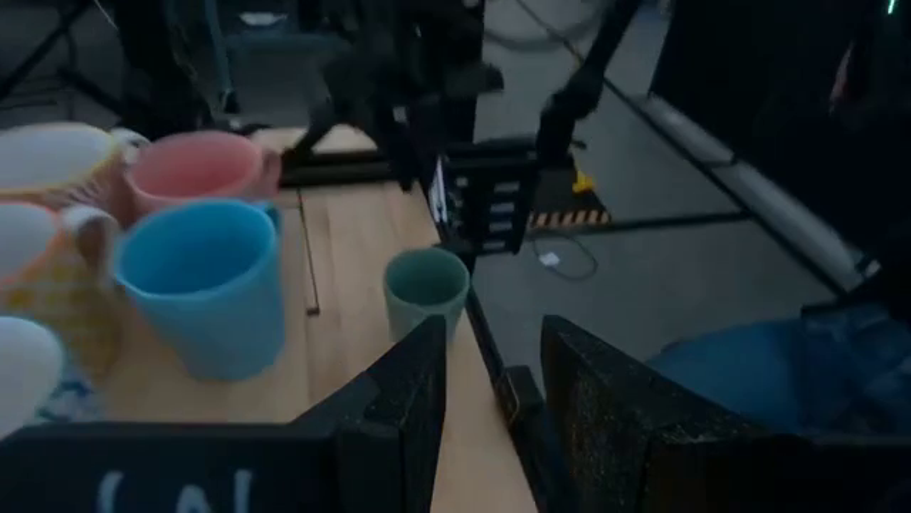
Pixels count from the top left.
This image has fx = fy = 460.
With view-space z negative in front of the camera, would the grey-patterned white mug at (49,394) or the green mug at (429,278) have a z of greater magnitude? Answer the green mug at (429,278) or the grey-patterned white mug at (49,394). the green mug
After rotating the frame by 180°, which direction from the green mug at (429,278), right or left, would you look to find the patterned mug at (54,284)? right
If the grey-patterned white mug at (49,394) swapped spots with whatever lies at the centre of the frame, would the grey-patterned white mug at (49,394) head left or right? right
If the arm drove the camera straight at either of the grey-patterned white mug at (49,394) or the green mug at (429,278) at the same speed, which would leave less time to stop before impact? the grey-patterned white mug
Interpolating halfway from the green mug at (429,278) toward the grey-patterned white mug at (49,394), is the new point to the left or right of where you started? left
